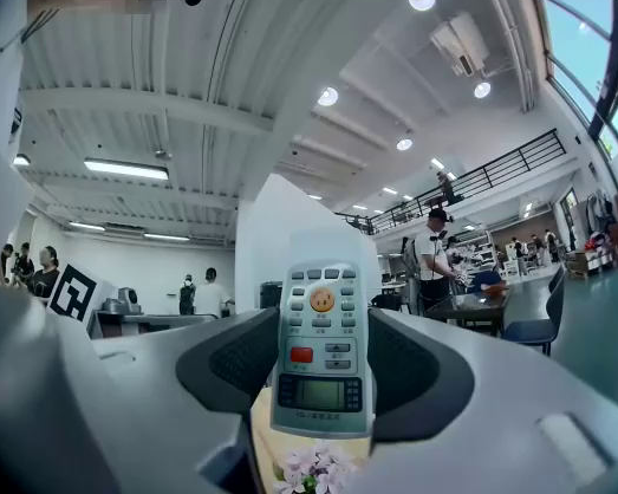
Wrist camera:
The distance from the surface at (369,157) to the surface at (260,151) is 6.6 m.
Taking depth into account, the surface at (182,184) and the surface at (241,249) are 1.5 m apart.
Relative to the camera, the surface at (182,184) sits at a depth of 2.5 m.
